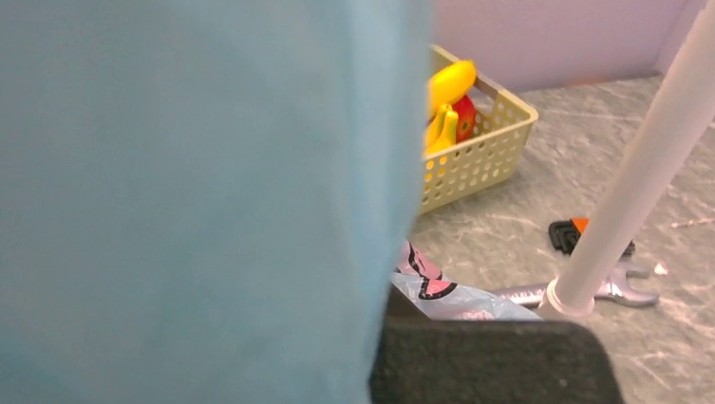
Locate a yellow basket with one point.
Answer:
[479, 160]
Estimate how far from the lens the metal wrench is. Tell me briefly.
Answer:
Its depth is about 348 mm.
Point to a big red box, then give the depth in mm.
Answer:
I can't tell, because I don't see any big red box.
